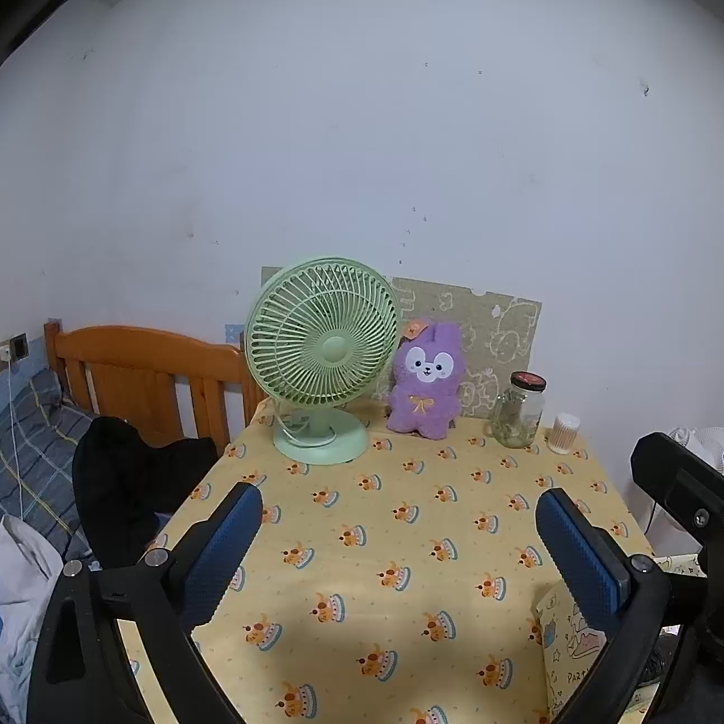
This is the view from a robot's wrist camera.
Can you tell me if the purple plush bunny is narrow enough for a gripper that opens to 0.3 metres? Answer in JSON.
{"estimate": true}
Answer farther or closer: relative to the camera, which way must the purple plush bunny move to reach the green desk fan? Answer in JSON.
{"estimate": "closer"}
